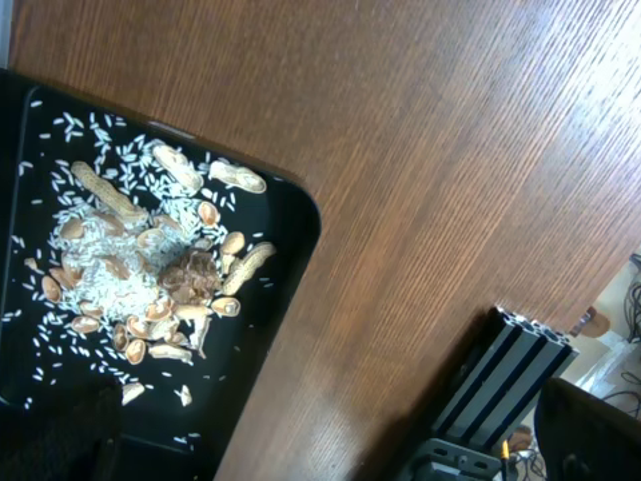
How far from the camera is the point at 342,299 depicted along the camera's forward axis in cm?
29.8

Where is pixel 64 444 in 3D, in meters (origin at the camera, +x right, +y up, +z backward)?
(-0.044, -0.035, -0.075)

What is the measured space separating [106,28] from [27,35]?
4.3cm

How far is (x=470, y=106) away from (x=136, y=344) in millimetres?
271

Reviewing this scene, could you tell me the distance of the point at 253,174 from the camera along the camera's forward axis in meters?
0.261

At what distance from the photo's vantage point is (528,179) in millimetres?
262

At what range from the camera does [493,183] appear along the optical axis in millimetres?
264

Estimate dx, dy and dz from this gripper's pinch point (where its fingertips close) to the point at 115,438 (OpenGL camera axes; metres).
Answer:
(-0.046, -0.009, 0.000)

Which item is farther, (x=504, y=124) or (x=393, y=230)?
(x=393, y=230)

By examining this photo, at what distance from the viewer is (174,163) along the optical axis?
0.848 ft

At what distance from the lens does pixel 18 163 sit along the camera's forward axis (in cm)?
26.0

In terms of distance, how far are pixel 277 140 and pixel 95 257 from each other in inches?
5.58

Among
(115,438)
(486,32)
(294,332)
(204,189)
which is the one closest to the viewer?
(115,438)

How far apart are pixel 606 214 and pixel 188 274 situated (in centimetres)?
27.1

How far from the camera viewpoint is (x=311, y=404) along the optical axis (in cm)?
33.5

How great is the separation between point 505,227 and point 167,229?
0.704 feet

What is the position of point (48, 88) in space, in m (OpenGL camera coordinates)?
(-0.148, 0.082, -0.235)

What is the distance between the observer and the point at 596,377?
4.218ft

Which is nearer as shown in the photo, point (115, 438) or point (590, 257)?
point (115, 438)

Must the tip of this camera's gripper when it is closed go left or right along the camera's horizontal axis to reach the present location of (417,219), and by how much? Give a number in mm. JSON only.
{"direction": "right", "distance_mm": 60}

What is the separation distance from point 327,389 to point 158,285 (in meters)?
0.147

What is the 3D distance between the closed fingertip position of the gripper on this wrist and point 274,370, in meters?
0.239

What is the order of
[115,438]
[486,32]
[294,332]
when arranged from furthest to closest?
[294,332] > [486,32] > [115,438]

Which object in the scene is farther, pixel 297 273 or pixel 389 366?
pixel 389 366

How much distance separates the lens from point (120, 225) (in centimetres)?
27.4

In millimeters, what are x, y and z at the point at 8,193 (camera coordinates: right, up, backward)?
(-191, 29, -266)

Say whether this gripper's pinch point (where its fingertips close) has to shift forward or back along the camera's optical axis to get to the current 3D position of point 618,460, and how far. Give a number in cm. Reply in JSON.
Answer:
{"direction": "back", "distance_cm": 2.7}
